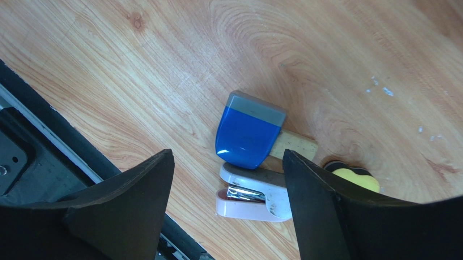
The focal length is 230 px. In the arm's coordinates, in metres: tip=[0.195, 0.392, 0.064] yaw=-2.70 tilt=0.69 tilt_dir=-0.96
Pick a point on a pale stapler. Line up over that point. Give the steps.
Pale stapler: at (253, 198)
Spot straight below the gripper: (232, 145)
Error right in the picture ≈ 0.015 m
Error up in the picture ≈ -0.043 m
Picture right, in the arm's axes = (cos(yaw), sin(yaw)) = (cos(-2.70), sin(-2.70)) = (-0.904, -0.427)
Picture up, in the arm's axes = (-sin(yaw), cos(yaw)) = (0.427, -0.904)
Move = error right * picture right + error up * picture up = 0.015 * (-0.904, -0.427) + (-0.043) * (0.427, -0.904) = (-0.032, 0.032) m
Goal = tip + move = (0.195, 0.392) + (-0.032, 0.032) = (0.163, 0.424) m
Length of the move = sqrt((-0.032)^2 + 0.032^2) = 0.045 m
Lined up before the move (within 0.02 m)? 0.045 >= 0.02, so no
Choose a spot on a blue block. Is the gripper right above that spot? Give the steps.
Blue block: at (247, 133)
Spot straight below the gripper: (232, 145)
Error right in the picture ≈ 0.011 m
Error up in the picture ≈ 0.011 m
Picture right, in the arm's axes = (cos(yaw), sin(yaw)) = (cos(-2.70), sin(-2.70)) = (-0.904, -0.427)
Picture up, in the arm's axes = (-sin(yaw), cos(yaw)) = (0.427, -0.904)
Move = error right * picture right + error up * picture up = 0.011 * (-0.904, -0.427) + 0.011 * (0.427, -0.904) = (-0.005, -0.015) m
Goal = tip + move = (0.195, 0.392) + (-0.005, -0.015) = (0.190, 0.377) m
Length of the move = sqrt((-0.005)^2 + (-0.015)^2) = 0.016 m
Lined up (within 0.02 m)? 0.016 < 0.02, so yes
